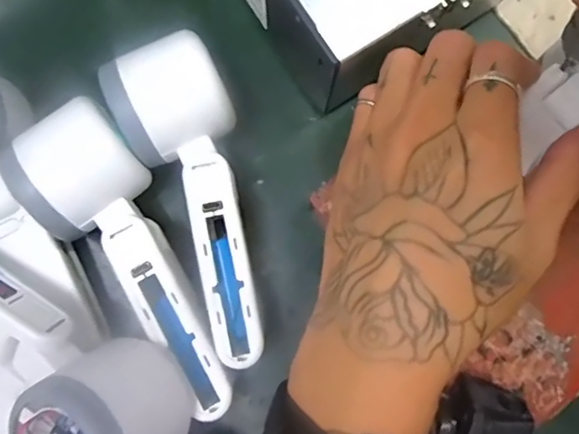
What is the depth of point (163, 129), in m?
0.255
